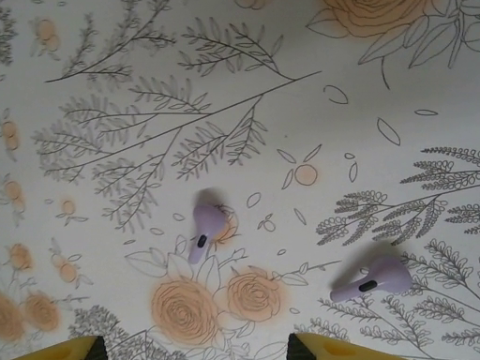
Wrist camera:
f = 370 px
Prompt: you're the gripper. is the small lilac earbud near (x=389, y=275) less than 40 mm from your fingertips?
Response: no

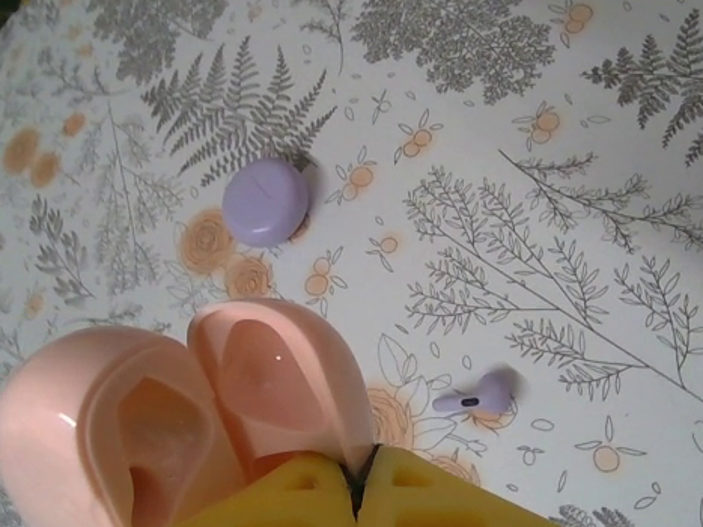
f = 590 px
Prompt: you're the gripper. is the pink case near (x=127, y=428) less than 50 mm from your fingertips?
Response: yes

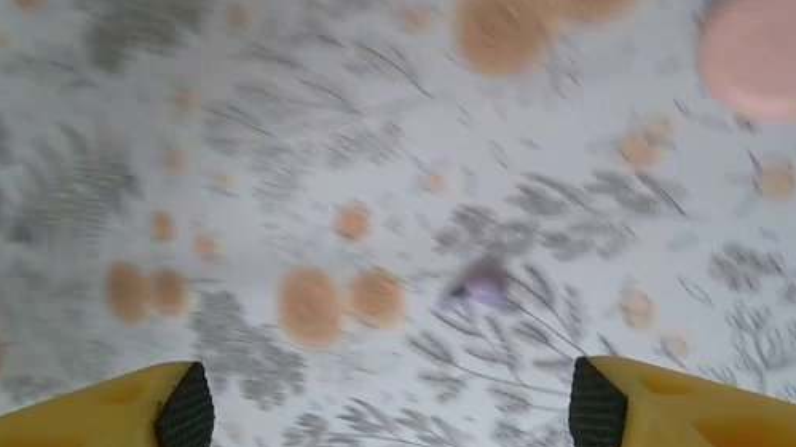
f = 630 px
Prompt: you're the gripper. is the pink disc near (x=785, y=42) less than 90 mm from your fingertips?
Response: no

